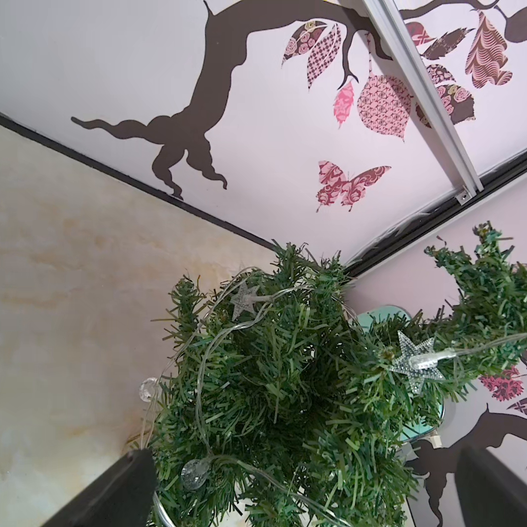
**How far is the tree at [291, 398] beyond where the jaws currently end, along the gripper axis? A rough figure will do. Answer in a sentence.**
Ignoring sideways offset, the tree at [291, 398] is ahead of the fingertips along the approach axis by 9 centimetres.

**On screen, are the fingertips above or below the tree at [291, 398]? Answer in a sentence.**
The fingertips appear below the tree at [291, 398] in the 2D image.

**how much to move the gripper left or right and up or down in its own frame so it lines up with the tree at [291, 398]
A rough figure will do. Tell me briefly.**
Move 1 centimetre to the left and 7 centimetres down.

